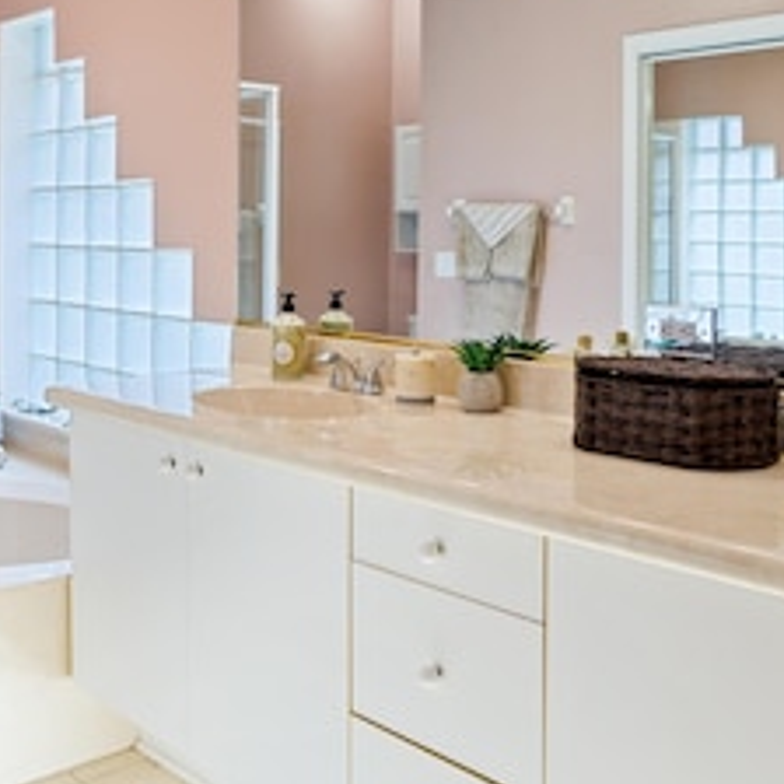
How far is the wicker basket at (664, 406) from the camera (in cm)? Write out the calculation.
Opposite edges: (573, 407), (782, 419)
Real size ≈ 32.4 cm
Size in the image = √((782 − 573)² + (419 − 407)²) = 209 px
Focal length ≈ 1050 px
Distance from the camera = focal length × real size / size in the image = 1050 × 32.4 / 209 = 162.8 cm
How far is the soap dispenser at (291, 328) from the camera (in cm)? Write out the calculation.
Opposite edges: (291, 289), (291, 380)
Real size ≈ 22.1 cm
Size in the image = 380 − 289 = 91 px
Distance from the camera = focal length × real size / size in the image = 1050 × 22.1 / 91 = 255.0 cm
